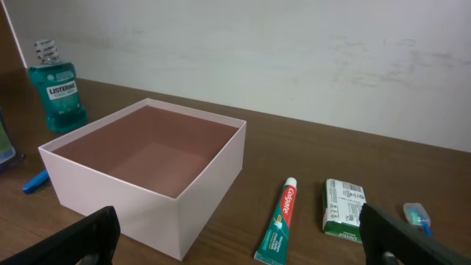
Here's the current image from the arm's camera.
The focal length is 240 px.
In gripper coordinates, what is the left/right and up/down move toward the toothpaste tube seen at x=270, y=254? Right by 40 millimeters; down by 161 millimeters.
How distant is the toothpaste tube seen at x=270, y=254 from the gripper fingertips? Approximately 200 millimeters.
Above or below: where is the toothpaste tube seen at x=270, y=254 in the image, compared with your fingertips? Below.
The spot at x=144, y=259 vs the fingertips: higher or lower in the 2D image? Lower.
